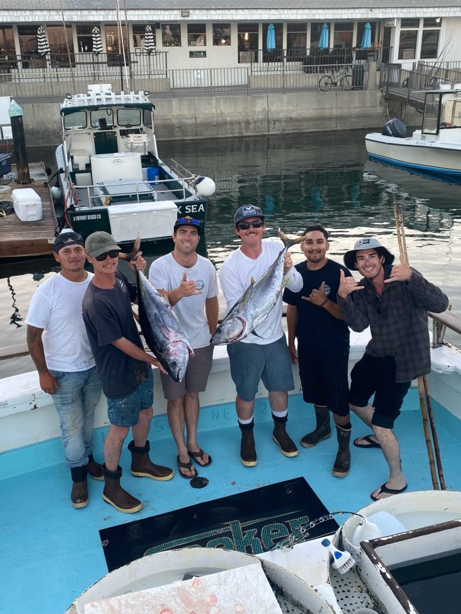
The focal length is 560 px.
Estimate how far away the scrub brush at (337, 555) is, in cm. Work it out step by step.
Opposite edges: (321, 542), (350, 568)
Physical size across the line of sight ~ 15.5 cm
Size in the image = sqrt((350 - 321)**2 + (568 - 542)**2) = 39 px
Distance = focal length * physical size / size in the image = 560 * 15.5 / 39 = 222.6 cm
